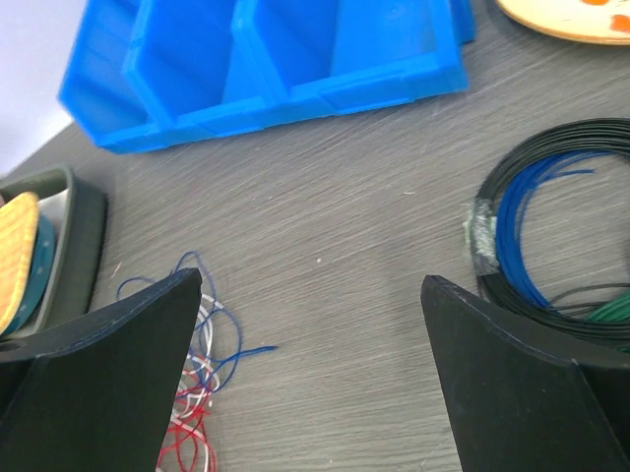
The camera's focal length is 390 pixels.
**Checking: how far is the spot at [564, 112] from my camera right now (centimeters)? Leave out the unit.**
26.3

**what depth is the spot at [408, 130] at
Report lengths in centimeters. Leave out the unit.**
32.3

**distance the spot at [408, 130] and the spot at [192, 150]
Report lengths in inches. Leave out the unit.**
10.9

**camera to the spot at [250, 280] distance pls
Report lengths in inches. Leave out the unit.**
14.7

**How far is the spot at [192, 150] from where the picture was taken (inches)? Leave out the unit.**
18.7

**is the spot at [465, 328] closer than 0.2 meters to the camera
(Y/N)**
Y

